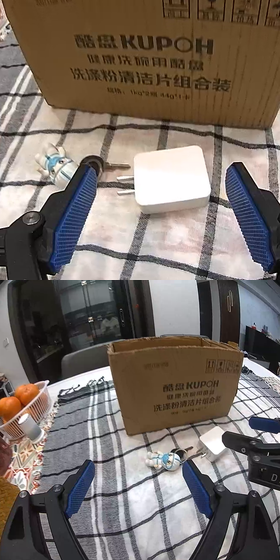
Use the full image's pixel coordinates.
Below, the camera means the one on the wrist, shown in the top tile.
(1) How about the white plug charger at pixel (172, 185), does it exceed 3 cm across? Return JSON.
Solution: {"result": true}
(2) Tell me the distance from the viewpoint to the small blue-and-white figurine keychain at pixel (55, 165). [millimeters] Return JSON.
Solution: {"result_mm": 187}
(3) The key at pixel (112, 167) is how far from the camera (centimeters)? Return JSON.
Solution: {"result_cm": 21.0}
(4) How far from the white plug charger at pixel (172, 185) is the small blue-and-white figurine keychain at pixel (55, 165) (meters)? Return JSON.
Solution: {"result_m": 0.095}
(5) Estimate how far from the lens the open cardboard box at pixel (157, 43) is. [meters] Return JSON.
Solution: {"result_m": 0.171}
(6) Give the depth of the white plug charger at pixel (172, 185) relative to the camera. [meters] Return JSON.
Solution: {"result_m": 0.172}
